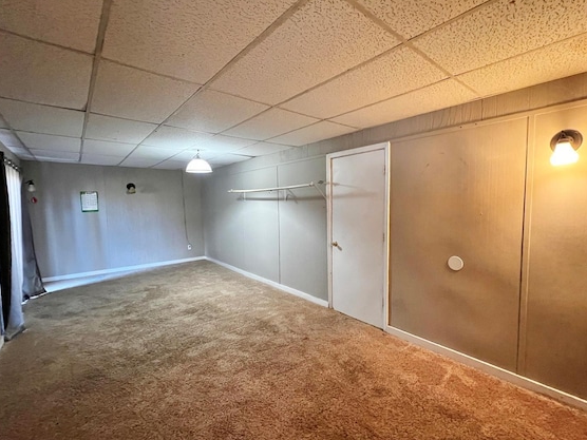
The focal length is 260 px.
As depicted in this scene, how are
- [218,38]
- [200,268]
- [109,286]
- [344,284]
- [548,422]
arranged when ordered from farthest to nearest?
1. [200,268]
2. [109,286]
3. [344,284]
4. [548,422]
5. [218,38]

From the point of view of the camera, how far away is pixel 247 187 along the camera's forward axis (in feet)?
17.5

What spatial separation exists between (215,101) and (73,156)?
163 inches

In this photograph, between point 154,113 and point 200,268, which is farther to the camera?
point 200,268

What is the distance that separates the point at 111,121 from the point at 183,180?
4.37m

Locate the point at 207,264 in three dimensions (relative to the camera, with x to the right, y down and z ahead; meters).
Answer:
(-2.13, 1.12, 6.67)

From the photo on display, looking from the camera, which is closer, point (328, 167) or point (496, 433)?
point (496, 433)

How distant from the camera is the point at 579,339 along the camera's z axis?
1.74 m

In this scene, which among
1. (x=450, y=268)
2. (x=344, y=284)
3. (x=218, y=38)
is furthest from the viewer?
(x=344, y=284)

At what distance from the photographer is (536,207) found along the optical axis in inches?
74.3

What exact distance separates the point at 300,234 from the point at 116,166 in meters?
4.80

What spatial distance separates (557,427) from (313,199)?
3.15 metres

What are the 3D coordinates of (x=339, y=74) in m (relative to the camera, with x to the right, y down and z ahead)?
(0.32, -0.98, 1.74)

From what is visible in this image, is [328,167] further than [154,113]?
Yes

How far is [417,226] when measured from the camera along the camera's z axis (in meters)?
2.62

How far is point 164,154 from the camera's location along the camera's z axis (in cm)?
461

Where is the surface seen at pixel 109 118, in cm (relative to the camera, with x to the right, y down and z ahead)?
(-181, -100, 268)

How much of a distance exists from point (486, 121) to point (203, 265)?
6.19 metres

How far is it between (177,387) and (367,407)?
1520 millimetres

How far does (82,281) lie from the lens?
5431mm

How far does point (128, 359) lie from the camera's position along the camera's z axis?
2.61 m

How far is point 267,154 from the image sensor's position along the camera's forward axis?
4615 millimetres

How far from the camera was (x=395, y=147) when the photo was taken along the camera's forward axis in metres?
2.77
